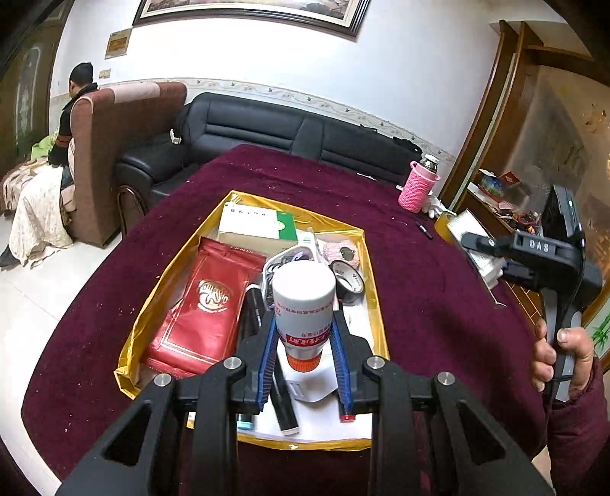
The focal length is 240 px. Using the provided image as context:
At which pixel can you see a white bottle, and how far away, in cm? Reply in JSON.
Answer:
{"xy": [305, 294], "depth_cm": 10.0}

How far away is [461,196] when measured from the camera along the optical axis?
140.9 cm

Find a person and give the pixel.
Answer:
[66, 121]

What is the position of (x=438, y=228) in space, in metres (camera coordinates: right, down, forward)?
(0.402, -0.083, 0.617)

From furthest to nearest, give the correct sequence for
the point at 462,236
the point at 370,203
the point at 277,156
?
the point at 277,156
the point at 370,203
the point at 462,236

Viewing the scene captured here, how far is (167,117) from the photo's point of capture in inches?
48.08

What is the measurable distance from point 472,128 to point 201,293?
2055 mm

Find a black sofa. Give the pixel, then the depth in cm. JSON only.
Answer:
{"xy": [267, 130], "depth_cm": 137.5}

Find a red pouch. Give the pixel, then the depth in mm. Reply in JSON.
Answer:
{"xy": [206, 305], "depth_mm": 205}

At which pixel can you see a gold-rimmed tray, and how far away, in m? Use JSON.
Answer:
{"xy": [183, 252], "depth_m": 0.228}

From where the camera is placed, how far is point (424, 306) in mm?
343

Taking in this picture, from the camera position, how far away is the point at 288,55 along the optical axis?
1.237 metres

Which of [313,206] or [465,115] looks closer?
[313,206]

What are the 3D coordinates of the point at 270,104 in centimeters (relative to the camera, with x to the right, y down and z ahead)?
(-23.0, -105.1, 137.2)

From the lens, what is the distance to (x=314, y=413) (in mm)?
176

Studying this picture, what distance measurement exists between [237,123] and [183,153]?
40.4 centimetres

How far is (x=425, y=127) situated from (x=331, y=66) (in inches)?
35.66

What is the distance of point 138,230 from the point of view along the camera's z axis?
10.81 inches

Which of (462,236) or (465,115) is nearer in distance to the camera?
(462,236)

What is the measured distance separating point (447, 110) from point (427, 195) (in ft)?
5.056

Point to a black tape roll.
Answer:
(349, 281)

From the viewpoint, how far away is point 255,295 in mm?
227

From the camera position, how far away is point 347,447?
13.6 centimetres
